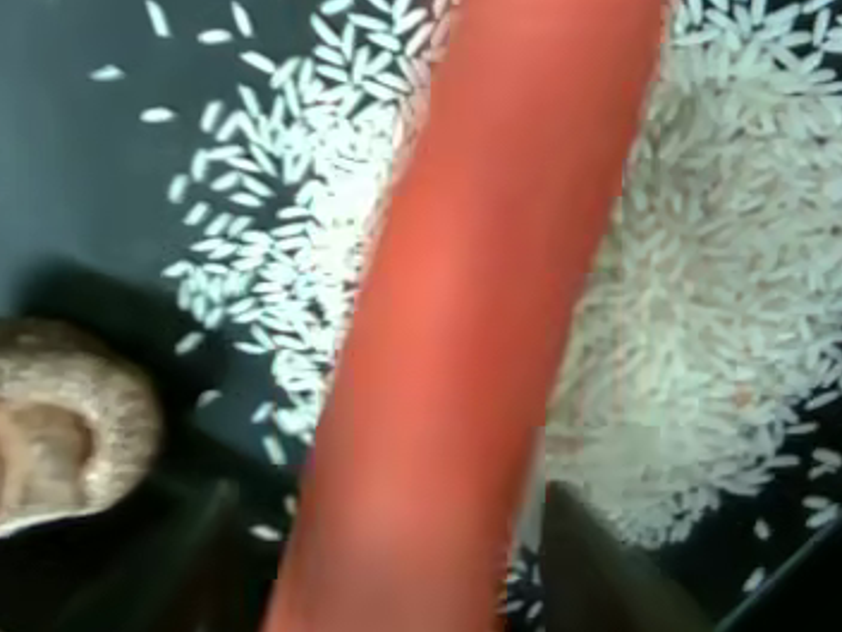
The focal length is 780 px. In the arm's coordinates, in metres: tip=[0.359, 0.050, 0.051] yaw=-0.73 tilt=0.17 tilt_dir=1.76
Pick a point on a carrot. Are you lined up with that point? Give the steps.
Carrot: pixel (462, 245)
Where the gripper would land: (403, 437)
Gap right in the image ≈ 0.007 m
Gap up in the image ≈ 0.027 m
Image right, in the arm's axes = (cos(yaw), sin(yaw)) = (cos(-0.73), sin(-0.73)) = (0.745, -0.667)
Image up, in the arm's axes = (-sin(yaw), cos(yaw)) = (0.667, 0.745)
Move = gap right × image right + gap up × image up = 0.007 × (0.745, -0.667) + 0.027 × (0.667, 0.745) = (0.023, 0.015) m
Target = tip + move = (0.359, 0.050) + (0.023, 0.015) = (0.382, 0.065) m
Distance to move = √(0.023² + 0.015²) = 0.027 m
Lined up (within 0.02 m)? 0.027 ≥ 0.02, so no
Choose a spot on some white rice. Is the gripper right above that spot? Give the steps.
White rice: pixel (752, 245)
Where the gripper would land: (403, 437)
Gap right in the image ≈ 0.056 m
Gap up in the image ≈ 0.020 m
Image right, in the arm's axes = (cos(yaw), sin(yaw)) = (cos(-0.73), sin(-0.73)) = (0.745, -0.667)
Image up, in the arm's axes = (-sin(yaw), cos(yaw)) = (0.667, 0.745)
Move = gap right × image right + gap up × image up = 0.056 × (0.745, -0.667) + 0.020 × (0.667, 0.745) = (0.055, -0.022) m
Target = tip + move = (0.359, 0.050) + (0.055, -0.022) = (0.414, 0.028) m
Distance to move = √(0.055² + (-0.022)²) = 0.059 m
Lined up (within 0.02 m)? 0.059 ≥ 0.02, so no
